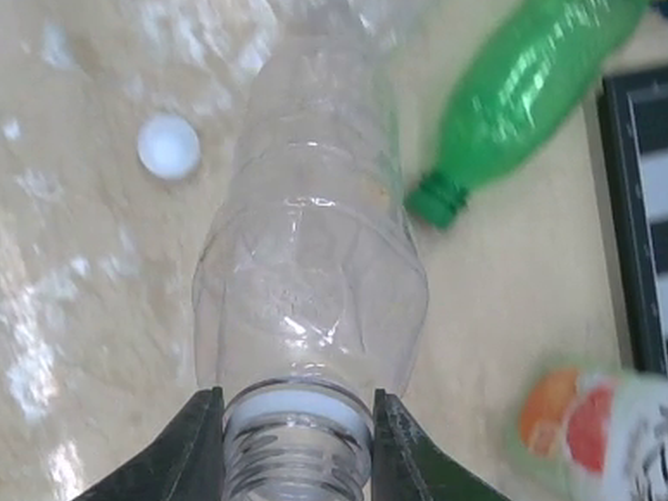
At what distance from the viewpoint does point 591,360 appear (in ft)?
1.39

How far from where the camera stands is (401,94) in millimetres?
395

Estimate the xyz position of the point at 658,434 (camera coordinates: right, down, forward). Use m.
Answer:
(0.147, 0.083, 0.303)

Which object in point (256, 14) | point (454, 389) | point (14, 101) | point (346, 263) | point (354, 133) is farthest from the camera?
point (454, 389)

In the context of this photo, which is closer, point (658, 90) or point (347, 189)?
point (347, 189)

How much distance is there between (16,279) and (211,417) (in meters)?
0.27

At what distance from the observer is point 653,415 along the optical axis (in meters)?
0.31

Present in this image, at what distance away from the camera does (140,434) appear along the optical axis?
0.36 m

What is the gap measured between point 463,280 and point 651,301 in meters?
0.11

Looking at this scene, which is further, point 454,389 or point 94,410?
point 454,389

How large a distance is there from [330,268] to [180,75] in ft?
0.82

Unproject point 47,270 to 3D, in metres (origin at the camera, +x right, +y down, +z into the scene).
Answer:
(-0.151, 0.010, 0.353)

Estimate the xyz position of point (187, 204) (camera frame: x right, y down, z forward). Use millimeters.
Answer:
(-79, -24, 369)

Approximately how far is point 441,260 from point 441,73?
105mm

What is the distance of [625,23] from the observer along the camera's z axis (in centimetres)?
35.8

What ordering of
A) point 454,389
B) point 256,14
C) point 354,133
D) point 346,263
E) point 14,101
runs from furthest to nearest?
point 454,389, point 256,14, point 14,101, point 354,133, point 346,263

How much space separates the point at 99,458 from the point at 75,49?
0.22 m

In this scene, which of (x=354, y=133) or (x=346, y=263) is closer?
(x=346, y=263)

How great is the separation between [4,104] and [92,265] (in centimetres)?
9.2

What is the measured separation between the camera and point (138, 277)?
1.191ft

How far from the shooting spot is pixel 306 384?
13.5cm

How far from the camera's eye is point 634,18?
14.09 inches

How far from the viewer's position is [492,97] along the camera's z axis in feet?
1.17
